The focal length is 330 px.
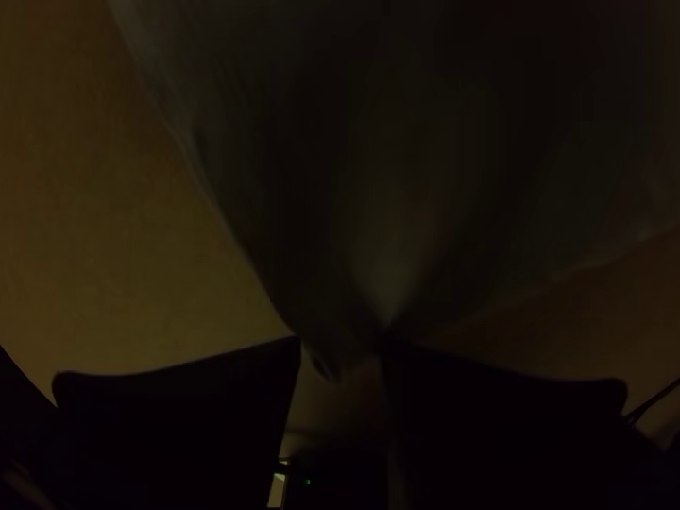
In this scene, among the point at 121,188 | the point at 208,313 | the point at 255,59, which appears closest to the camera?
the point at 255,59

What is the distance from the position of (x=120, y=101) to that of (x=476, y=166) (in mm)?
109

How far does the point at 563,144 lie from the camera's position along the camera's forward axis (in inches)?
3.06

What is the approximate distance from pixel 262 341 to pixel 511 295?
0.093 metres

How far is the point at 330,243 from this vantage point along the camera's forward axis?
0.300 ft

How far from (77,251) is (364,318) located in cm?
12.0

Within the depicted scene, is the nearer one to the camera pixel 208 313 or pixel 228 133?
pixel 228 133

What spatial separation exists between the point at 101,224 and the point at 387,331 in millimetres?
112

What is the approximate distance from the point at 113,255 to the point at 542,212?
0.502 ft

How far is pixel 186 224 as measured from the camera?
0.097 metres

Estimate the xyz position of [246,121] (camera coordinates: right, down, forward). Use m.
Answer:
(-0.025, -0.035, 0.079)

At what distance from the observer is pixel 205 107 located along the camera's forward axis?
7.9 cm

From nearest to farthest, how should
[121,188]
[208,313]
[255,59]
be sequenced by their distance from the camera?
[255,59] < [121,188] < [208,313]

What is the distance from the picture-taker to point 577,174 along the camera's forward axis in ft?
0.267

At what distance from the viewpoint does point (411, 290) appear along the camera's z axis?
0.099 m

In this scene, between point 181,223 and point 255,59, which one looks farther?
point 181,223

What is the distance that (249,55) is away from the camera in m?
0.070

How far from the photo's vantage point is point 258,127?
78 mm

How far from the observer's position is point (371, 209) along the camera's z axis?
8.6cm

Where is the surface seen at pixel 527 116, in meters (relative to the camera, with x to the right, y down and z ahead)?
(0.053, -0.039, 0.075)

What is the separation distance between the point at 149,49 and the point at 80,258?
90 millimetres

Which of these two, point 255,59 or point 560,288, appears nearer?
point 255,59

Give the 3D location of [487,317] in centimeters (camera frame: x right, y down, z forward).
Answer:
(5.3, 2.2, 10.7)
